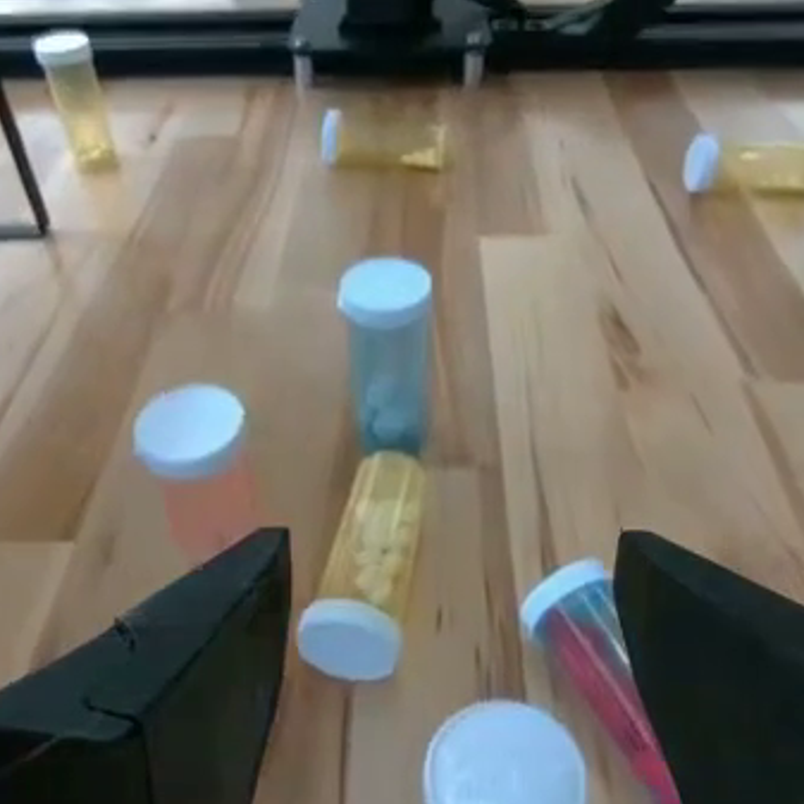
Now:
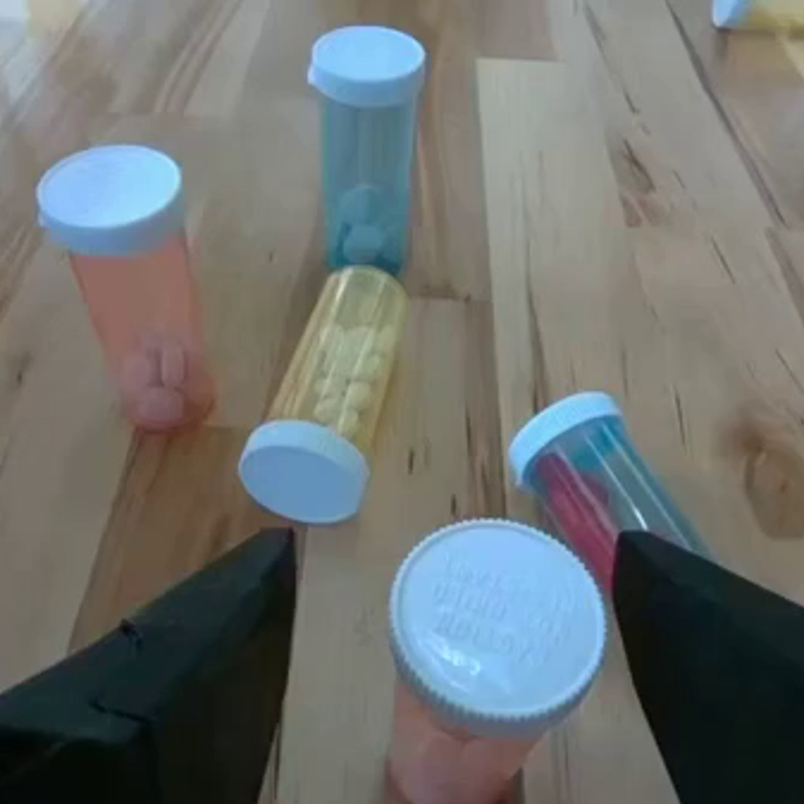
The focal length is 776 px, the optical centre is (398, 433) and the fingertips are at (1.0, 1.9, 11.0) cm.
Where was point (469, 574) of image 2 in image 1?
[484, 751]
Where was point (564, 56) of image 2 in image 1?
[556, 230]
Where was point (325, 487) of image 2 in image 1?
[367, 654]
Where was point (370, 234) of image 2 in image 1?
[395, 416]
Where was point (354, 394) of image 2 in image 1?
[388, 563]
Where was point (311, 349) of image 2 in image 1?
[351, 526]
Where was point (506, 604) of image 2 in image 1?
[513, 772]
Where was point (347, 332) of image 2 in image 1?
[379, 506]
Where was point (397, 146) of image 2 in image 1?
[410, 353]
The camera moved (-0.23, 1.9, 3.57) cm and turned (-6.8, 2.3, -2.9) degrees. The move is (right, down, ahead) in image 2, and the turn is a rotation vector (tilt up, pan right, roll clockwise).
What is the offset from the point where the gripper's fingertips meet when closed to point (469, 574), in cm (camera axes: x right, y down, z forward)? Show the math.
Match in image 1: (484, 751)
Lens distortion: small
Corrected for the turn = (484, 751) rotated by (6.8, -2.3, 2.9) degrees = (437, 650)
Parallax in y = 650 - 574 = 76 px
Pixels from centre = 650 - 433 = 217 px
Depth = (focal length × move down - pixels from centre × move ahead) / parallax = (776 × 1.9 - 217 × 3.57) / 76 = (1474.4 - 774.69) / 76 = 699.71 / 76 = 9.2 cm
Right of the camera = (x - centre x) × depth / focal length = (469 - 398) × 9.2 / 776 = 0.8 cm
Down from the camera = (y - centre y) × depth / focal length = (574 - 433) × 9.2 / 776 = 1.7 cm
Offset = (right, down, depth) - fingertips = (0.8, 1.7, 9.2) - (1.0, 1.9, 11.0) = (-0.2, -0.2, -1.8) cm
Between the fingers? yes
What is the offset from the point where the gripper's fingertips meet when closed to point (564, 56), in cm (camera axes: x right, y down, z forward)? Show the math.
Match in image 1: (556, 230)
Lens distortion: small
Corrected for the turn = (556, 230) rotated by (6.8, -2.3, 2.9) degrees = (542, 138)
Parallax in y = 138 - 56 = 82 px
Pixels from centre = 138 - 433 = -295 px
Depth = (focal length × move down - pixels from centre × move ahead) / parallax = (776 × 1.9 - (-295) × 3.57) / 82 = (1474.4 - (-1053.15)) / 82 = 2527.55 / 82 = 30.8 cm
Right of the camera ≈ 6.6 cm
Down from the camera ≈ -15.1 cm
Offset = (right, down, depth) - fingertips = (6.6, -15.1, 30.8) - (1.0, 1.9, 11.0) = (5.6, -17.0, 19.8) cm
Between the fingers? no
